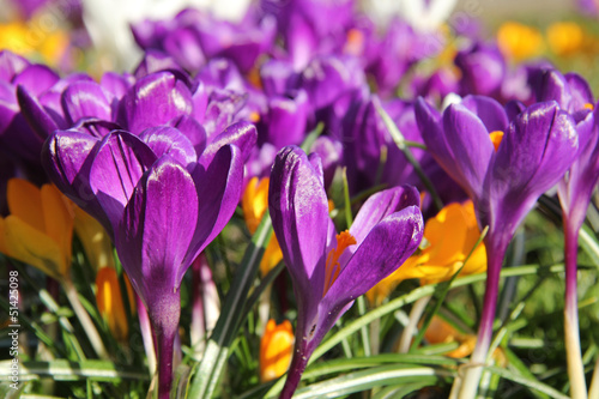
- Can the hand, opened 3 centimetres, get around the crocus petal near x=300, y=221?
(A) Yes
(B) No
- (A)
- How long is the crocus petal near x=300, y=221 please?
(A) 4 centimetres
(B) 3 centimetres
- (A)
- Would you say the green leaf near x=230, y=315 or the crocus petal near x=300, y=221 is farther from the camera?
(A) the green leaf
(B) the crocus petal
- (A)
